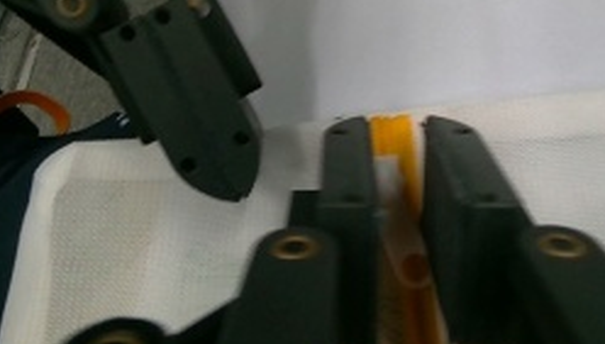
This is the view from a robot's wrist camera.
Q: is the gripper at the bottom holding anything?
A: Yes, it has something orange and a clear-looking piece between its fingers.
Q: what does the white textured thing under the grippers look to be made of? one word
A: fabric
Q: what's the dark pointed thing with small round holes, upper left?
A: a robot gripper finger
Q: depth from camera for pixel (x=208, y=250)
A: Somewhere near 123 mm.
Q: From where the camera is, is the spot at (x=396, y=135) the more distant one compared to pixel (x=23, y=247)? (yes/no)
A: no
